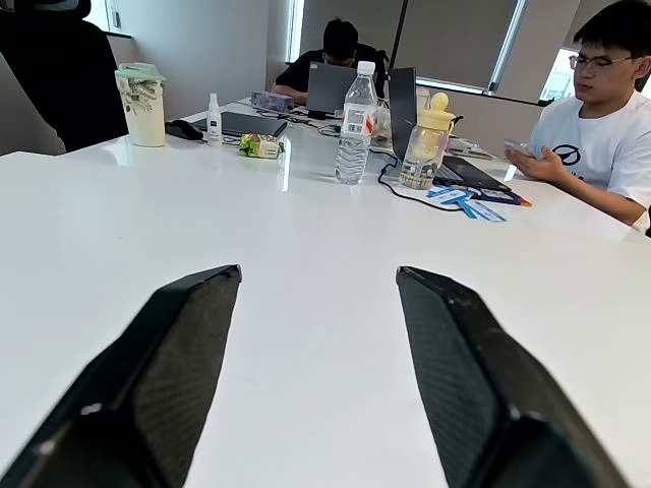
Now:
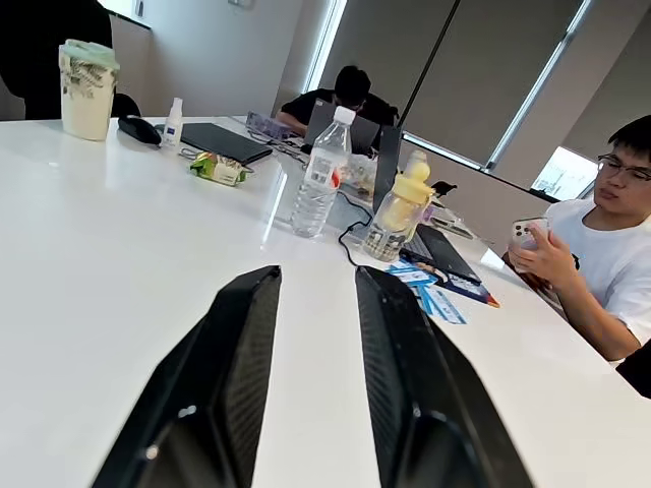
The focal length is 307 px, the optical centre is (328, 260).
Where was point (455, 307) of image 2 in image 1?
[494, 211]
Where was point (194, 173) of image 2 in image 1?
[243, 154]
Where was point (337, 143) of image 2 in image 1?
[365, 94]
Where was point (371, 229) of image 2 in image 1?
[404, 165]
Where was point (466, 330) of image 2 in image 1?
[509, 228]
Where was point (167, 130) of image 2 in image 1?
[210, 123]
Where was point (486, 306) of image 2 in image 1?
[520, 207]
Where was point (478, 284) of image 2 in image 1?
[508, 192]
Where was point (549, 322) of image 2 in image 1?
[580, 210]
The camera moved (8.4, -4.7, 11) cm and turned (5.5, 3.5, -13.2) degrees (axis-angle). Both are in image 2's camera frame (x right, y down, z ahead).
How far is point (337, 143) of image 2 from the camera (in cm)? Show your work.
Match in image 1: (365, 94)
Lens distortion: small
Without the rotation = (365, 94) rotated by (-5.5, -3.5, 13.2) degrees = (377, 141)
Shift in x = 377 - 337 = 40 px
Pixels from centre = 377 - 328 = 49 px
Depth = (focal length * move right - pixels from centre * move ahead) / shift = (307 * 8.4 - 49 * 11) / 40 = (2578.8 - 539) / 40 = 2039.8 / 40 = 51.0 cm
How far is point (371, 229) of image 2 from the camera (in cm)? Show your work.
Match in image 1: (404, 165)
Lens distortion: small
Without the rotation = (404, 165) rotated by (-5.5, -3.5, 13.2) degrees = (399, 214)
Shift in x = 399 - 371 = 28 px
Pixels from centre = 399 - 328 = 71 px
Depth = (focal length * move right - pixels from centre * move ahead) / shift = (307 * 8.4 - 71 * 11) / 28 = (2578.8 - 781) / 28 = 1797.8 / 28 = 64.2 cm
